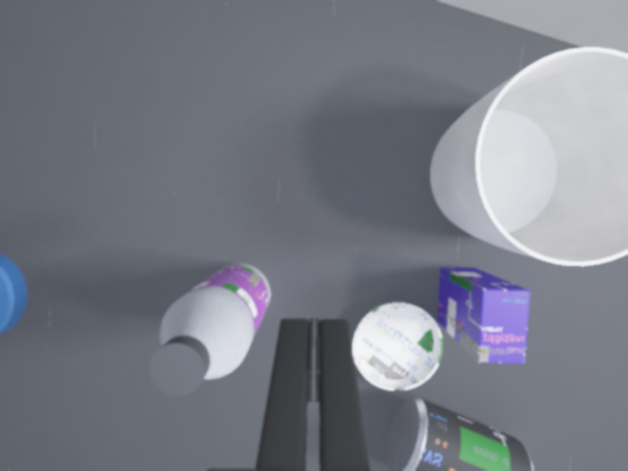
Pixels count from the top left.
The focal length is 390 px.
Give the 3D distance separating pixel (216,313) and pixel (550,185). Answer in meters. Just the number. 0.331
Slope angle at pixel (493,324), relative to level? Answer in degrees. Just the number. 0
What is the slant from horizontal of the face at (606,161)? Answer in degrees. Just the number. 87
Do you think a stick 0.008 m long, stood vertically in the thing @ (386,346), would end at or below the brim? yes
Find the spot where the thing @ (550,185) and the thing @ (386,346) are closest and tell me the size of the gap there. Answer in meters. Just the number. 0.083
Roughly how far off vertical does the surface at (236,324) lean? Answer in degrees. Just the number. 27
